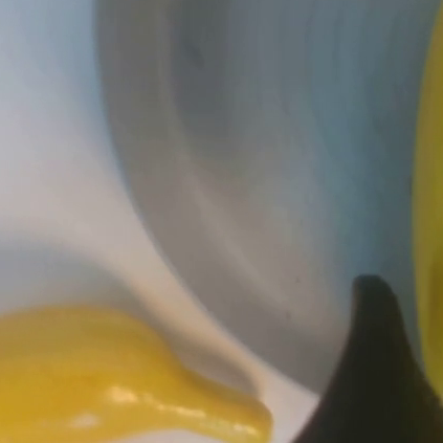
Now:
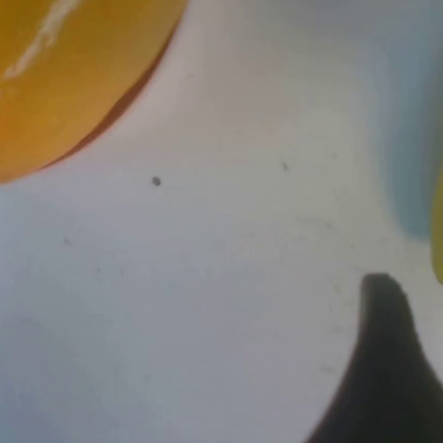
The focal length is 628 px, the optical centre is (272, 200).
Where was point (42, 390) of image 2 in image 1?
out of view
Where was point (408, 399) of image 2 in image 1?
on the gripper
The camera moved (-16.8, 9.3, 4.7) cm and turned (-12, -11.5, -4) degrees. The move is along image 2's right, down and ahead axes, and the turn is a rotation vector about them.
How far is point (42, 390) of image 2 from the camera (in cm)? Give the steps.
Match in image 1: out of view, so can't triangulate
Depth ≈ 26.2 cm
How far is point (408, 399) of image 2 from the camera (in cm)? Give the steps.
Match in image 1: it moves with the camera, so can't triangulate
Depth ≈ 7.5 cm
